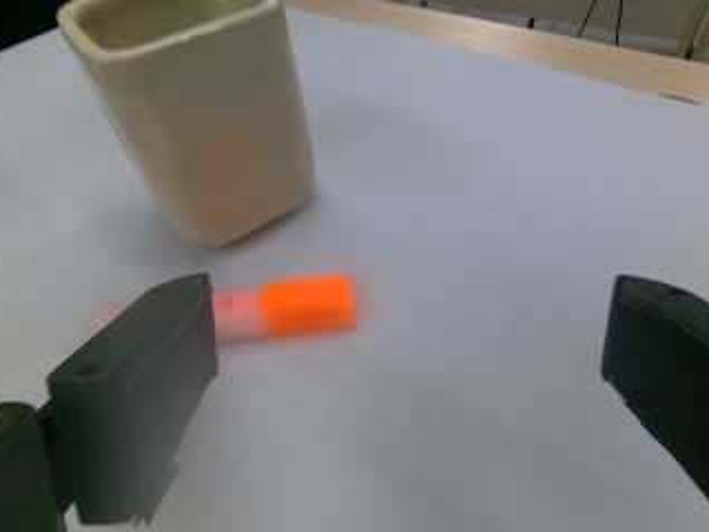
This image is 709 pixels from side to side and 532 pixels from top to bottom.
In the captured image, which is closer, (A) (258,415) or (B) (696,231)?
(A) (258,415)

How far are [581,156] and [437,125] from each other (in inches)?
3.54

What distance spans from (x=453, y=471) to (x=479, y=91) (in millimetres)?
258

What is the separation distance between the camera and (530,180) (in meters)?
0.266

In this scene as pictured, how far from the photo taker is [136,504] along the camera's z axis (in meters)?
0.068

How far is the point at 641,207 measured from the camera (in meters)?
0.243

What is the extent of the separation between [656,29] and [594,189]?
1303 mm

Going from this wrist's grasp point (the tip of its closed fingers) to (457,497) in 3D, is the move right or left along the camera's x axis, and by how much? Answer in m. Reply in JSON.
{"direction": "right", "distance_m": 0.024}

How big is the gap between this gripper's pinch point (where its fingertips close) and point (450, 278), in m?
0.119

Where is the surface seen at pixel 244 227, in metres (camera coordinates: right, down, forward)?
(-0.056, -0.020, 0.248)

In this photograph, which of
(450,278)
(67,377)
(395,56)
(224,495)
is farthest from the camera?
(395,56)

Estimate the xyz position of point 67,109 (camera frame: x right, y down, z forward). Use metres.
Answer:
(-0.222, -0.121, 0.376)

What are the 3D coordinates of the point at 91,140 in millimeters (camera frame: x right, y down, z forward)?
(-185, -88, 342)

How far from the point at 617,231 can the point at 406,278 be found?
0.352ft

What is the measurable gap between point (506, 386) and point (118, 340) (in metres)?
0.153

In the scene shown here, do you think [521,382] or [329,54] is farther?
[329,54]

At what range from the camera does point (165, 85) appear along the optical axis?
182 mm

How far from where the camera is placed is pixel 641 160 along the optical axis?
10.54 inches

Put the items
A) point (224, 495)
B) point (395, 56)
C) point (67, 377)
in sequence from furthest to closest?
1. point (395, 56)
2. point (224, 495)
3. point (67, 377)

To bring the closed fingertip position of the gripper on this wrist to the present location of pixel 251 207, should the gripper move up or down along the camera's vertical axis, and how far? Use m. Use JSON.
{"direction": "up", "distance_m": 0.036}

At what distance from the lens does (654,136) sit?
0.920ft

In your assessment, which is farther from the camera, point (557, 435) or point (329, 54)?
point (329, 54)

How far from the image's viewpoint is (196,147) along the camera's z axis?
0.674ft

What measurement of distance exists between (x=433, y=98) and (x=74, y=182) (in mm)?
243

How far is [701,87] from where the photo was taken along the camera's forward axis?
0.348m

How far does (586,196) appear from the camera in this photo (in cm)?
25.4

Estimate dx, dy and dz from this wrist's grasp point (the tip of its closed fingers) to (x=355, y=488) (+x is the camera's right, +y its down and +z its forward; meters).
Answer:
(-0.011, 0.072, 0.056)
